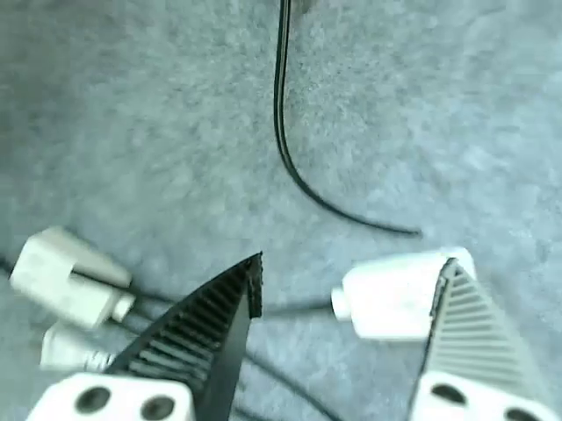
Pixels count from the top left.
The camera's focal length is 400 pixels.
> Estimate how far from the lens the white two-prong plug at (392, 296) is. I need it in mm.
Roughly 169 mm
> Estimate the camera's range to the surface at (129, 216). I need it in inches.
Roughly 8.0 in
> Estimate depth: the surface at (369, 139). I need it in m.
Roughly 0.167 m
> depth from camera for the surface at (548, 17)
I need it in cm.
Roughly 14.2 cm
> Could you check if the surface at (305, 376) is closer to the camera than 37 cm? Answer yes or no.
Yes
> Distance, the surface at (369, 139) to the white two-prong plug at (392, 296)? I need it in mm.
Roughly 67 mm
